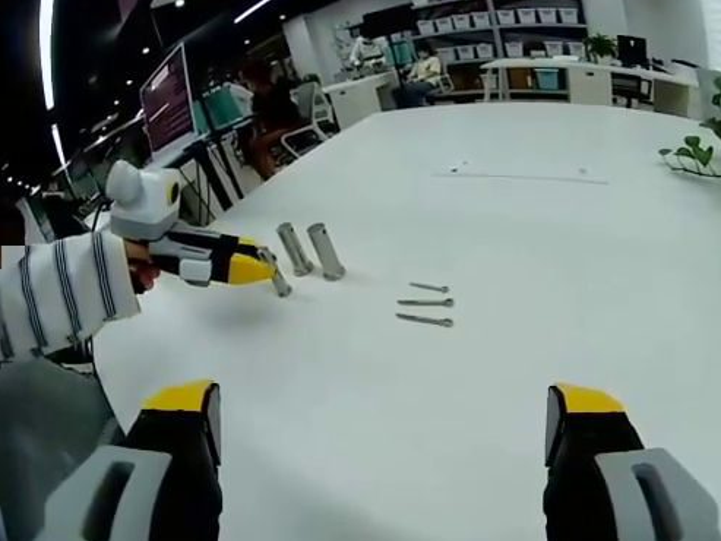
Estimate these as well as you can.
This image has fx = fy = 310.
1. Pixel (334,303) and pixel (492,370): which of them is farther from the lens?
pixel (334,303)
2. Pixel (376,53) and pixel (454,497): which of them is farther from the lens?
pixel (376,53)
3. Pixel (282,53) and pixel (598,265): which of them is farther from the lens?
pixel (282,53)
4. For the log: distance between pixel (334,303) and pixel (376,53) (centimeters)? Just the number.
447.9
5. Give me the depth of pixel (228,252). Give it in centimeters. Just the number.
29.6
